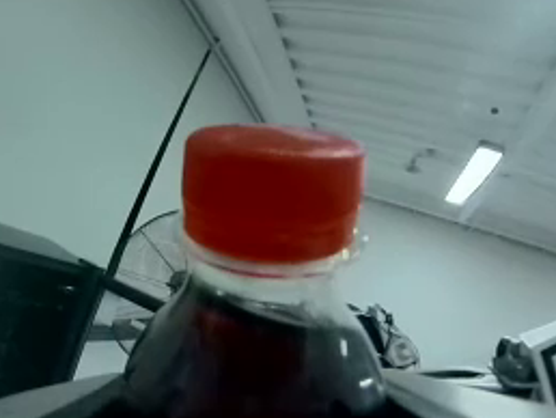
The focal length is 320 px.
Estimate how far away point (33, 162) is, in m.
1.316
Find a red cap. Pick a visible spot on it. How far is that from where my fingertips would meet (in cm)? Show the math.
Where the fingertips would meet: pixel (262, 358), depth ≈ 11.0 cm
Red cap: pixel (272, 192), depth ≈ 6.7 cm
Forward = object depth - fingertip depth = 6.7 - 11.0 = -4.3 cm
Right of the fingertips ≈ -0.1 cm
Down from the fingertips ≈ -5.7 cm
Straight-line distance = √(forward² + right² + down²) = √((-4.3)² + (-0.1)² + (-5.7)²) = 7.1 cm
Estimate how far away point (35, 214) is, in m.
1.386
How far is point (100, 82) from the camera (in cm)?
150.6
